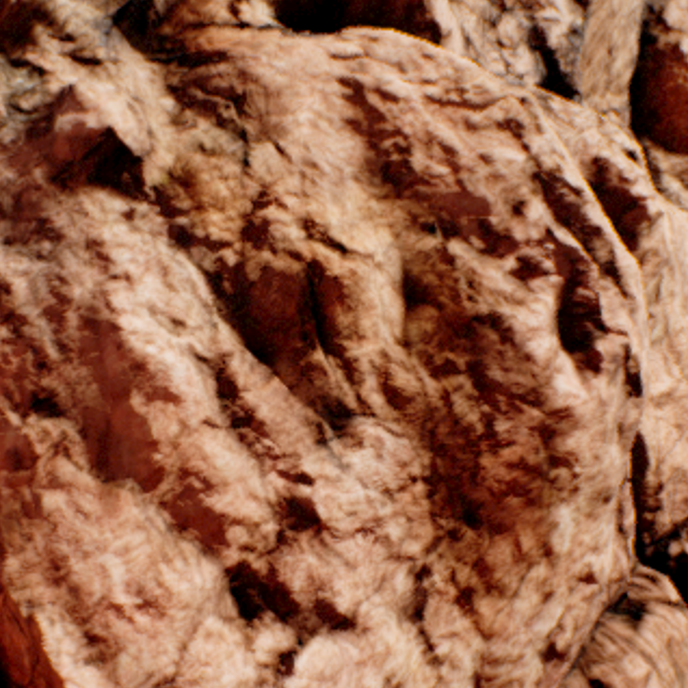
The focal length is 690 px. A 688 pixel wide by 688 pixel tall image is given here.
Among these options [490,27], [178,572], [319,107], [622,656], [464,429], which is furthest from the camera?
[490,27]

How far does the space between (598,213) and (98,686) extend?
17.0 ft

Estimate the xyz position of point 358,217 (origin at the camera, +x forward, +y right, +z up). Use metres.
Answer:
(5.85, 0.09, 1.02)

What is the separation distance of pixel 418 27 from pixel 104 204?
3.80 meters

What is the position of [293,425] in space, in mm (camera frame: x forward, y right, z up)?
(5139, -395, -621)

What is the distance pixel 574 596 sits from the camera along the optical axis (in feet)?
19.1

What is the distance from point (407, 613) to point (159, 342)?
2767 mm

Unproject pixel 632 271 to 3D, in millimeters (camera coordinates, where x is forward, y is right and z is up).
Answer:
(5839, 2253, 542)

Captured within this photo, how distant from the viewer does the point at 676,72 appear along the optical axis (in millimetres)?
10269

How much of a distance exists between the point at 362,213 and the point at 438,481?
7.47 feet

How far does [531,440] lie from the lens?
5.27 meters

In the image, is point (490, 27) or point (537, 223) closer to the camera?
point (537, 223)

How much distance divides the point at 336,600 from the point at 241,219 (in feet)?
10.0

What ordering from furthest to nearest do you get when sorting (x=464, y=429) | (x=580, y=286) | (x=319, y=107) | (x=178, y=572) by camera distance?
(x=319, y=107)
(x=580, y=286)
(x=464, y=429)
(x=178, y=572)

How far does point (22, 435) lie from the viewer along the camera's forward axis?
5.06 meters

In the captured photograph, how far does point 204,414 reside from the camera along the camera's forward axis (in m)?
4.95

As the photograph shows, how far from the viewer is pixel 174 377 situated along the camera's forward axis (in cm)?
495

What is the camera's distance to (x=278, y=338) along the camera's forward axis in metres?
5.42

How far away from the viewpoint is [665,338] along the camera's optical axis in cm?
871

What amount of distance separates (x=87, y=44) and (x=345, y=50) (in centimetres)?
241

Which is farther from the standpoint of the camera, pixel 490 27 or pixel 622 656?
pixel 490 27

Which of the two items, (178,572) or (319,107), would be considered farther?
(319,107)

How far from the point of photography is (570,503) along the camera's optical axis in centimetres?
552
